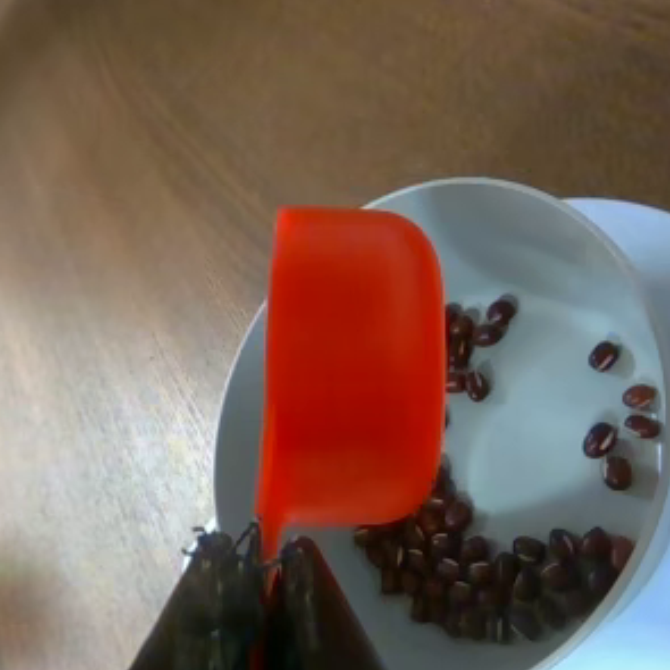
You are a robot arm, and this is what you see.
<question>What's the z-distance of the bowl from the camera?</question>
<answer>7.3 inches</answer>
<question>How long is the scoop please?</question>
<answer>1.7 inches</answer>
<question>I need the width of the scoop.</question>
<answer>0.9 inches</answer>
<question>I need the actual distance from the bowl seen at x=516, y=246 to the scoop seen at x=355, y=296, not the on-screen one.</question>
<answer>4.0 inches</answer>
